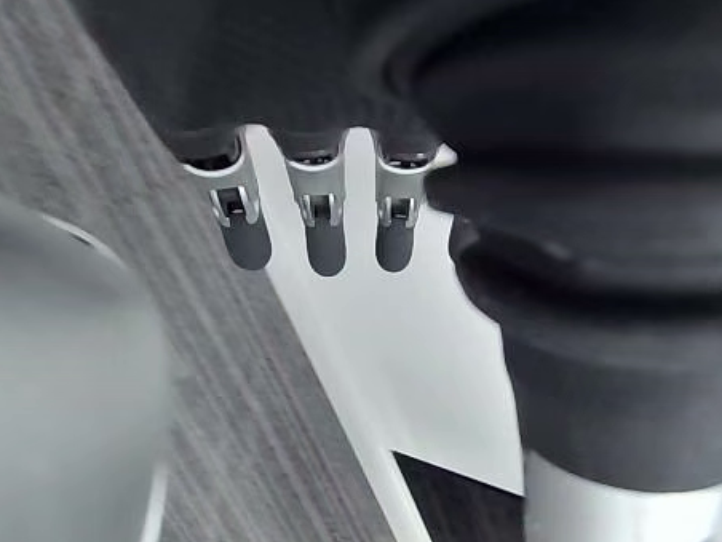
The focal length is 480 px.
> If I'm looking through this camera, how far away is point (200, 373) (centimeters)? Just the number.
64.8
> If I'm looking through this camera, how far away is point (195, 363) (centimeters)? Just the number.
64.6
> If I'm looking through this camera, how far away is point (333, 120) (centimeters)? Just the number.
8.5
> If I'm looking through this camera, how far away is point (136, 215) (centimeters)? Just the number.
61.9
